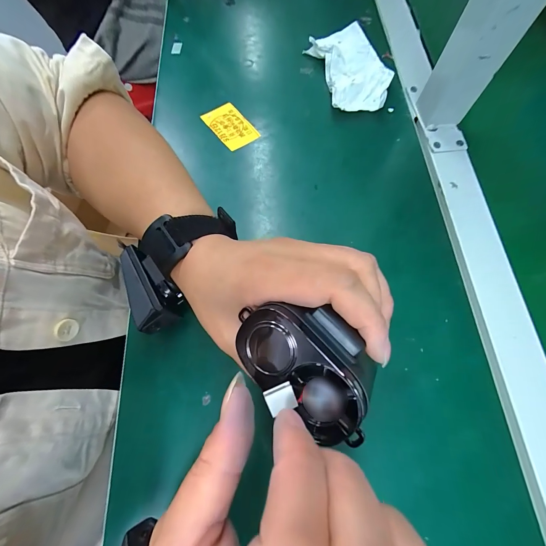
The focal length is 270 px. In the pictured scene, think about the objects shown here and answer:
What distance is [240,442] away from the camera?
10.7 cm

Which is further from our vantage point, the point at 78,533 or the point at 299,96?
the point at 299,96

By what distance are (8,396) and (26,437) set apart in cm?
2.4

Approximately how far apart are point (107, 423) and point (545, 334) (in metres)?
0.78

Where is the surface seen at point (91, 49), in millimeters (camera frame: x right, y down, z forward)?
(-147, -181, 221)

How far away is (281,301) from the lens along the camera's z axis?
0.13 m

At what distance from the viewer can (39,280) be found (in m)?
0.17

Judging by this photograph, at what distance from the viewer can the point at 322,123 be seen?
309mm

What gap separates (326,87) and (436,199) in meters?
0.19

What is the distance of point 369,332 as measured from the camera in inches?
4.79

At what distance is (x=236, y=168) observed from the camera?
0.29 metres

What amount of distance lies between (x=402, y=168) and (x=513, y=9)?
0.416ft

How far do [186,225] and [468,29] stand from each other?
0.29 meters

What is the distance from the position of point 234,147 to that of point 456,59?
0.23 meters

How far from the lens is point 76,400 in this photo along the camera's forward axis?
0.18 metres

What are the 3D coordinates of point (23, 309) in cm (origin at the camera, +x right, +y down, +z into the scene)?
(-15.3, 2.3, 16.8)

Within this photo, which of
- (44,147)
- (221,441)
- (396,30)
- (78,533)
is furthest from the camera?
(396,30)

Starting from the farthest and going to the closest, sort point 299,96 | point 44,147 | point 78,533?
point 299,96 → point 78,533 → point 44,147

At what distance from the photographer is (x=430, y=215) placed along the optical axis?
0.877 ft

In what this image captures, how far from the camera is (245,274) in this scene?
5.47 inches

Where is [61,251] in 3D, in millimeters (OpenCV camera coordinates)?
(-148, -15, 191)

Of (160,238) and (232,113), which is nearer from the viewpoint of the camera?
(160,238)

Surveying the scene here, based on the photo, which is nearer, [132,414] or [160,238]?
[160,238]
